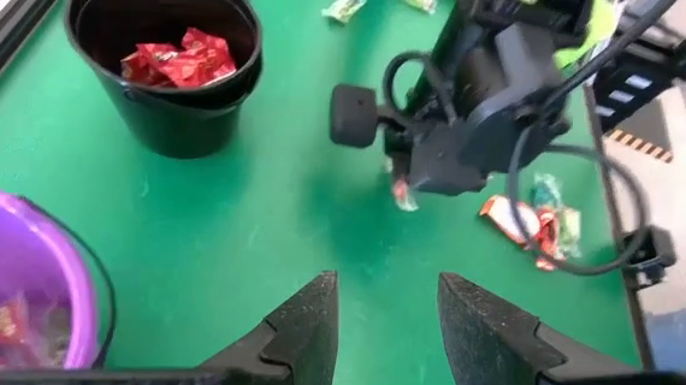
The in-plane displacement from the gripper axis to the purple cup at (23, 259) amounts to 21.9 centimetres to the left and 5.0 centimetres down.
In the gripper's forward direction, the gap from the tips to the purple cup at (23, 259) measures 12.2 centimetres.
